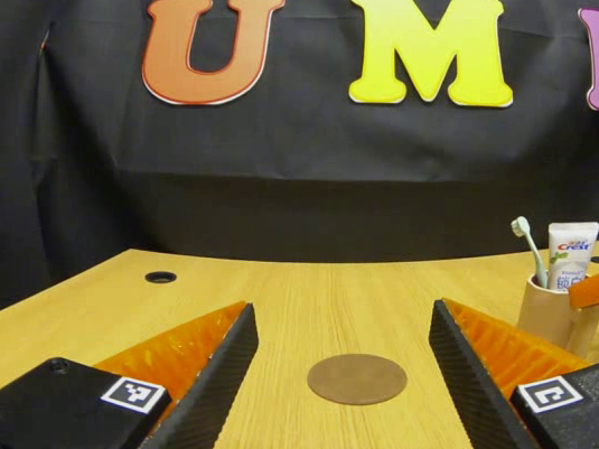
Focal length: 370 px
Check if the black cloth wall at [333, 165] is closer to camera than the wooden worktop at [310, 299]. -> nope
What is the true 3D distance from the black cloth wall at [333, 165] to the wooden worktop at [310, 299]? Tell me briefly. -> Somewhere around 285 millimeters.
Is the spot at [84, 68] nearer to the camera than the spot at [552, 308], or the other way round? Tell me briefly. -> The spot at [552, 308], I think.
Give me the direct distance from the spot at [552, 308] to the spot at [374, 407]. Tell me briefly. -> I'd say 180 millimeters.
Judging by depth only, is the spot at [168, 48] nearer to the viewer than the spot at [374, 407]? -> nope
